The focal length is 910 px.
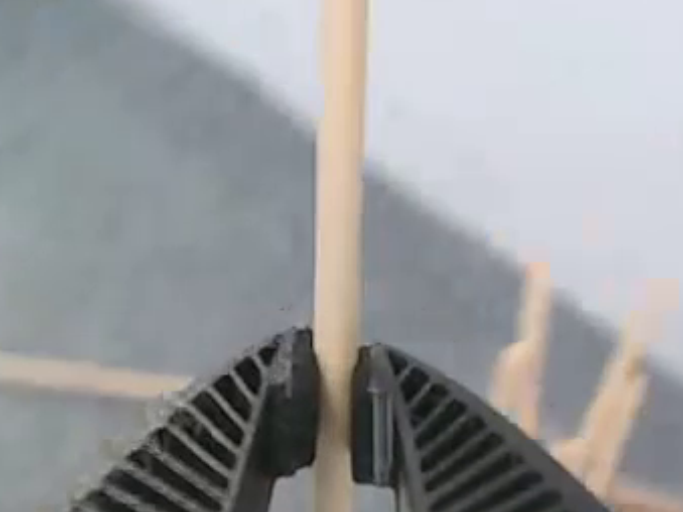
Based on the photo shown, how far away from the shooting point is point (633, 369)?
0.468 m

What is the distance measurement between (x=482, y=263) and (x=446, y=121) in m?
0.079

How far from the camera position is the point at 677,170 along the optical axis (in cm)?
43.7

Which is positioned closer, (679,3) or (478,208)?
(679,3)

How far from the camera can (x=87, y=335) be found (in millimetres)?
408

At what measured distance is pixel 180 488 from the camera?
9.9 centimetres

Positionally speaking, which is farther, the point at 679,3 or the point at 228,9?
the point at 228,9

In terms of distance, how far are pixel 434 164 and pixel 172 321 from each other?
17.7cm

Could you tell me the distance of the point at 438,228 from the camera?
1.631 feet

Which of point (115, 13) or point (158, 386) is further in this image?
point (115, 13)

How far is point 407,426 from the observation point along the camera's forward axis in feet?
0.358

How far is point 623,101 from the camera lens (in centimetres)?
43.2

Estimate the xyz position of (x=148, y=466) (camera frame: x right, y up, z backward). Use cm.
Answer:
(-2.1, -2.2, -10.1)

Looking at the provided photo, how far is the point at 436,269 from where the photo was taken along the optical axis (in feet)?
1.570

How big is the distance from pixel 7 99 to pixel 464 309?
10.27 inches

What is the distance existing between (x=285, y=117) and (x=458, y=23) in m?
0.118

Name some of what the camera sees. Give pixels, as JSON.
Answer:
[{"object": "slim wooden chopstick", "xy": [339, 101]}]

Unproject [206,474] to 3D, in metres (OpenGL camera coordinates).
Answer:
(-0.014, -0.023, -0.101)
